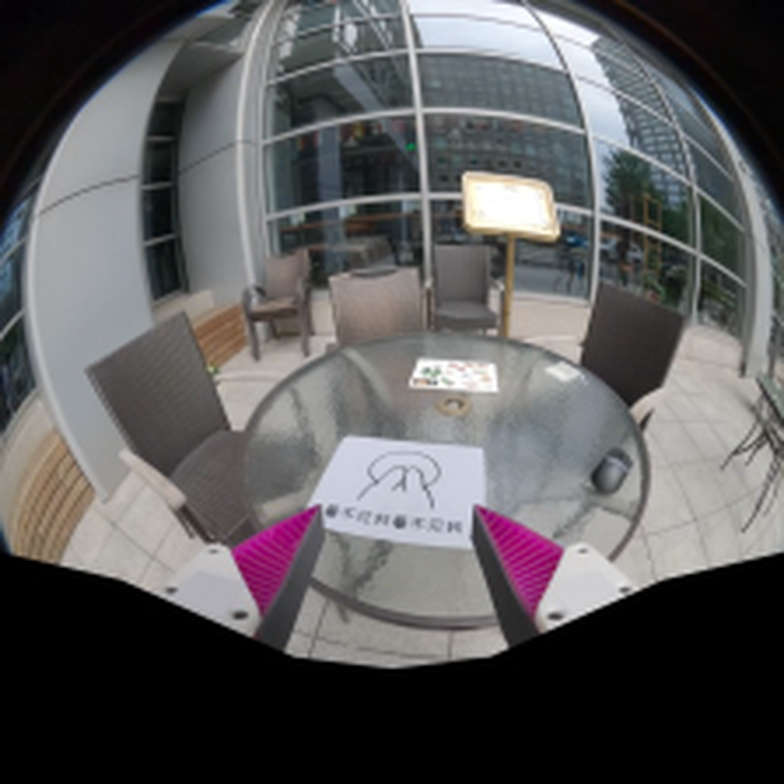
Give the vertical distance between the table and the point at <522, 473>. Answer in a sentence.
It's 0.0 centimetres up.
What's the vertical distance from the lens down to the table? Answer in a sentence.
The camera is at 38.2 centimetres.
